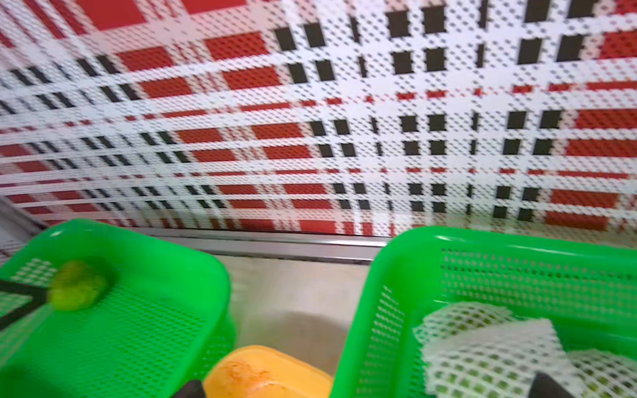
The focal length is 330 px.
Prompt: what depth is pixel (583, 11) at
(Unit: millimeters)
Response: Pixel (583, 11) sits about 235 millimetres away.

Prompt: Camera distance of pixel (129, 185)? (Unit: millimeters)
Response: That's 604 millimetres.

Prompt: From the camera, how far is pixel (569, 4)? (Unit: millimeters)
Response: 235 millimetres from the camera.

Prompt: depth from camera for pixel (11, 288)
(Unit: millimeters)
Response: Roughly 350 millimetres from the viewpoint.

